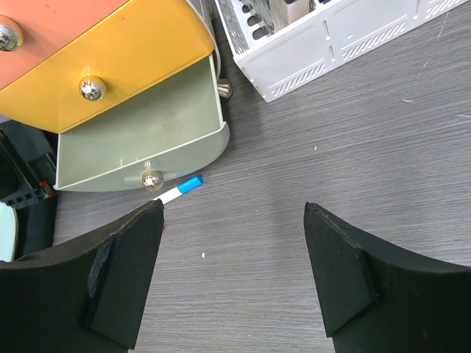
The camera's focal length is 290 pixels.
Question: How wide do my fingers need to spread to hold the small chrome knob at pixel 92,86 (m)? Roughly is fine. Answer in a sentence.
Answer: The small chrome knob at pixel 92,86 is approximately 0.02 m in width.

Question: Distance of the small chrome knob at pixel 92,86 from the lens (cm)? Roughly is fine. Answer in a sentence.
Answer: Measured from the camera, the small chrome knob at pixel 92,86 is 25 cm away.

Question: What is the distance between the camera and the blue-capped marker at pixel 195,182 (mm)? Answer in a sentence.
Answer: The blue-capped marker at pixel 195,182 sits 346 mm from the camera.

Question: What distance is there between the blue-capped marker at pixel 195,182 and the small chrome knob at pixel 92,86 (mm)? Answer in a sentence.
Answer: Taking depth into account, the blue-capped marker at pixel 195,182 and the small chrome knob at pixel 92,86 are 149 mm apart.

